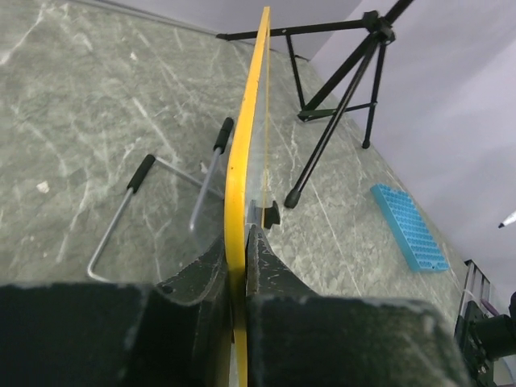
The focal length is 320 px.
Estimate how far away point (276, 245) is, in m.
0.398
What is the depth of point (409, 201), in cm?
71.7
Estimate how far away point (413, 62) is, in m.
0.784
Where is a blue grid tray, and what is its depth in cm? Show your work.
Position in the image: (420, 249)
Edge pixels: (383, 185), (432, 271)
Size in pixels = √((432 − 383)² + (271 − 185)²) = 99 px
Actual size ≈ 19.4 cm
Distance from the camera = focal length × actual size / size in pixels = 320 × 19.4 / 99 = 62.7 cm
